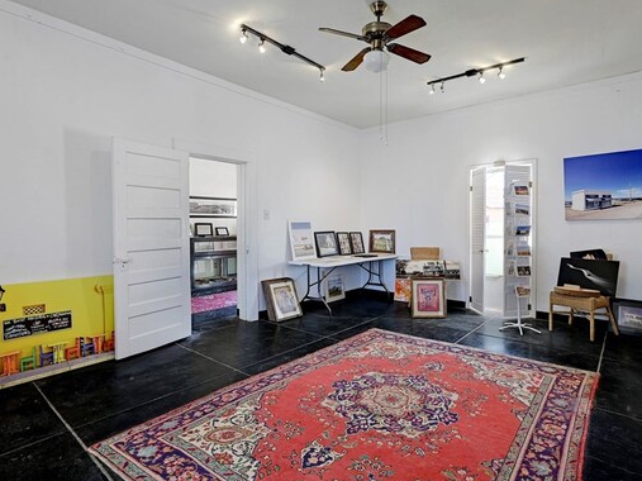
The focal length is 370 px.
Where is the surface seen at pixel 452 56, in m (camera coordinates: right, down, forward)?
(1.44, -2.01, 3.83)

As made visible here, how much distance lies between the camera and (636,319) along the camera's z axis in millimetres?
4069

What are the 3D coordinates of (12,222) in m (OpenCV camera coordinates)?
(-2.58, -0.16, 3.28)

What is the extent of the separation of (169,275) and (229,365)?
4.16 ft

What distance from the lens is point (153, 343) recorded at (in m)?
4.03

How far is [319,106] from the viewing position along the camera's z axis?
569 centimetres

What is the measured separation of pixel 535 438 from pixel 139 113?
14.7 ft

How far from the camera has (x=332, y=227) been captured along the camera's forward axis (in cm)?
642

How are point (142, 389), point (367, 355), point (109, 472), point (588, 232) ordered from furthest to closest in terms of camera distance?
point (588, 232) > point (367, 355) > point (142, 389) > point (109, 472)

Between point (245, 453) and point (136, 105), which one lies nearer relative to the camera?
point (245, 453)

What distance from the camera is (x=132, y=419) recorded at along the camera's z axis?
2649 millimetres

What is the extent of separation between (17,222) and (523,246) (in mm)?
5410

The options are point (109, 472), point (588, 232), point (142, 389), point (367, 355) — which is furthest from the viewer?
point (588, 232)

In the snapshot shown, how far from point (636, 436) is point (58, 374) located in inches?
174

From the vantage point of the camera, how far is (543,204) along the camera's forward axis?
4873 millimetres

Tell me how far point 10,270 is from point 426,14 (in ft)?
13.6

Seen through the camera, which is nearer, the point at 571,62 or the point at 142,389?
the point at 142,389

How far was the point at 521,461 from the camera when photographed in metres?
2.03

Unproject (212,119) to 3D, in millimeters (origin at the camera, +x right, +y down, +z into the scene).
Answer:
(-1340, -1516, 4628)

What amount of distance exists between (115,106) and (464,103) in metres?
4.56

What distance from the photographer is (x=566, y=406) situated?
257 centimetres

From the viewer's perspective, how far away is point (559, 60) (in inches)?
150

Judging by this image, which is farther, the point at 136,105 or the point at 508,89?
the point at 508,89
